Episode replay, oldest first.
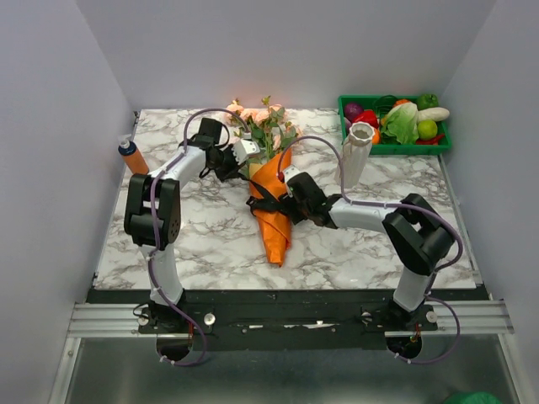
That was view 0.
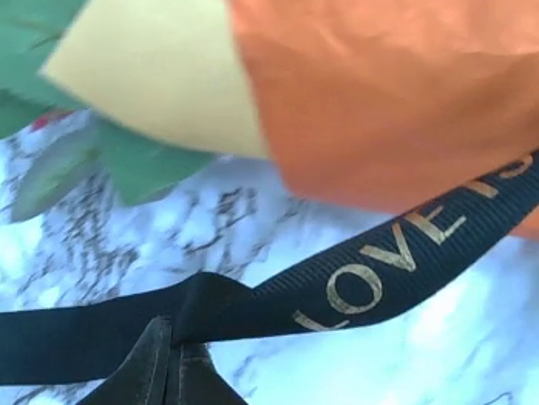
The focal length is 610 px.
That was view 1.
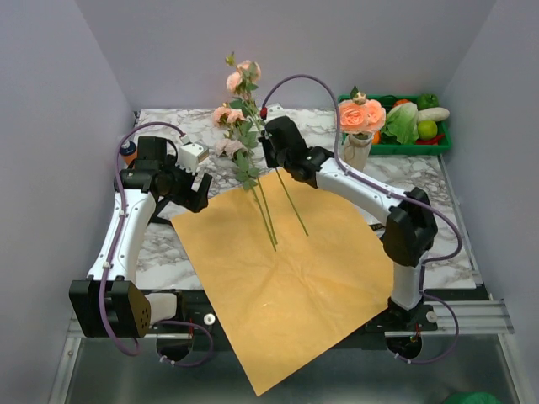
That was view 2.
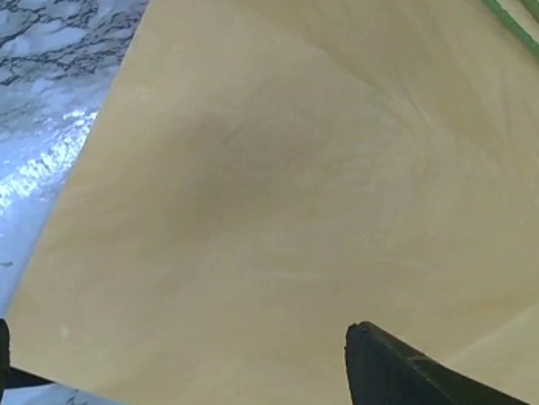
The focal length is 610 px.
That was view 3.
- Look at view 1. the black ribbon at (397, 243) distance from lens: 120 mm
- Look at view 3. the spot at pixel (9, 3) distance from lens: 282 mm
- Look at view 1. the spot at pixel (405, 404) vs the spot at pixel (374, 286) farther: the spot at pixel (405, 404)
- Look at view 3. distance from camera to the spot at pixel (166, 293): 293 mm
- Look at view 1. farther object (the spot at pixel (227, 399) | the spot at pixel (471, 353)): the spot at pixel (471, 353)
